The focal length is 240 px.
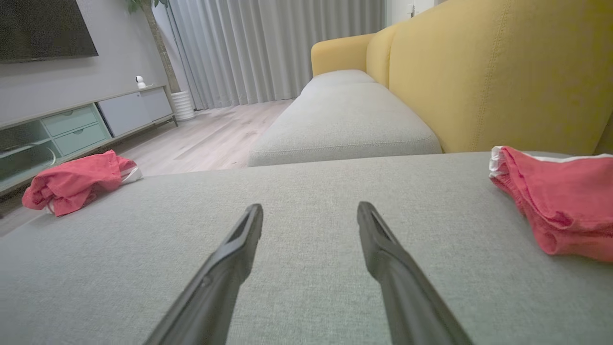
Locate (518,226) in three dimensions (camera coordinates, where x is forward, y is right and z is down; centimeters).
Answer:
(23.5, 21.9, 3.6)

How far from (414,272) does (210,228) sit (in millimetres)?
276

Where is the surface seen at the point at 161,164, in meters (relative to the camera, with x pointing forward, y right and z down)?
(1.751, -1.088, -0.201)

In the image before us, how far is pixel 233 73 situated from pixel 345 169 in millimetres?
3821

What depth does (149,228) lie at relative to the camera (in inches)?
12.61

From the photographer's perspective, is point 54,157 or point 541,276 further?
point 54,157

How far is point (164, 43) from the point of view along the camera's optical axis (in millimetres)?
3165

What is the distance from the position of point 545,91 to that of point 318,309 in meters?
0.625

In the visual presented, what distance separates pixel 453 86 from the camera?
1.928ft

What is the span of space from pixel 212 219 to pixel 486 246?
0.310m

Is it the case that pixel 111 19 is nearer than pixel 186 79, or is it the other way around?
pixel 111 19

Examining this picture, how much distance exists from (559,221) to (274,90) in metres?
3.880

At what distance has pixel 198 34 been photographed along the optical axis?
11.001 feet

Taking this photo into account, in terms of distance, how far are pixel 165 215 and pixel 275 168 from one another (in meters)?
0.205

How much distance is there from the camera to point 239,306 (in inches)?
7.95

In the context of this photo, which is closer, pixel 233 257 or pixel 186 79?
pixel 233 257

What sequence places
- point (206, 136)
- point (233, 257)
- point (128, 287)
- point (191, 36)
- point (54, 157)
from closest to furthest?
point (233, 257) → point (128, 287) → point (54, 157) → point (206, 136) → point (191, 36)

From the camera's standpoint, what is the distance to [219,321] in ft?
0.210

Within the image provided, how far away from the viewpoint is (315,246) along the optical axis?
246mm

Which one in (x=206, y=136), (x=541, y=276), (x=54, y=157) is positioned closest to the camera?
(x=541, y=276)

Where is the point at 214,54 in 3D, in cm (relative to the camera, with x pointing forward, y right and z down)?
(347.0, -136.6, -204.3)

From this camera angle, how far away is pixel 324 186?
1.155 feet

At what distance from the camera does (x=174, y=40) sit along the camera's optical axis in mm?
3366
